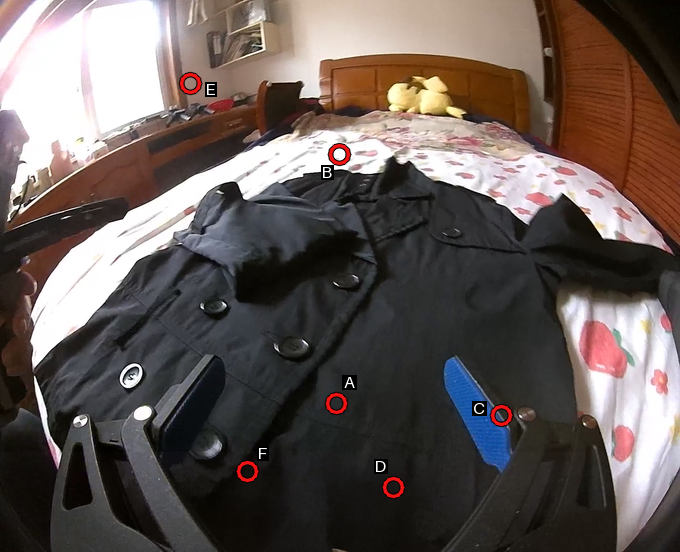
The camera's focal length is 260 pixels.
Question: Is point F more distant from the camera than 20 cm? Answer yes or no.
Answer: No

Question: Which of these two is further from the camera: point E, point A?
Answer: point E

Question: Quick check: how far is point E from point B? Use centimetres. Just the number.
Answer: 184.1

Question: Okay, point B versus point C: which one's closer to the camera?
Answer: point C

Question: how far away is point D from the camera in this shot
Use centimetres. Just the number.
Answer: 9.5

